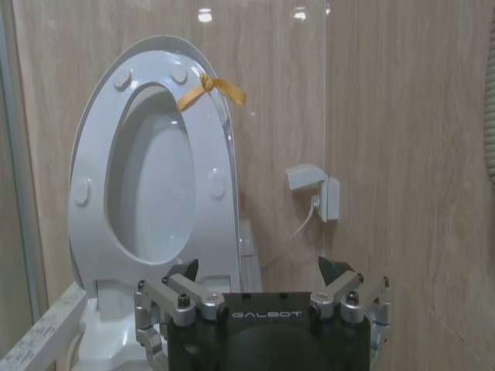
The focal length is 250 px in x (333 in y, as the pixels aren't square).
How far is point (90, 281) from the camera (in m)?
0.581
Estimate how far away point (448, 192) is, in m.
0.343
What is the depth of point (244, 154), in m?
0.896
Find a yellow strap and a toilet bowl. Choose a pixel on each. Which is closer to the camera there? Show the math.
Yellow strap: at (226, 88), depth ≈ 55.2 cm
Toilet bowl: at (153, 206), depth ≈ 61.6 cm
Depths: 55.2 < 61.6
Closer: yellow strap
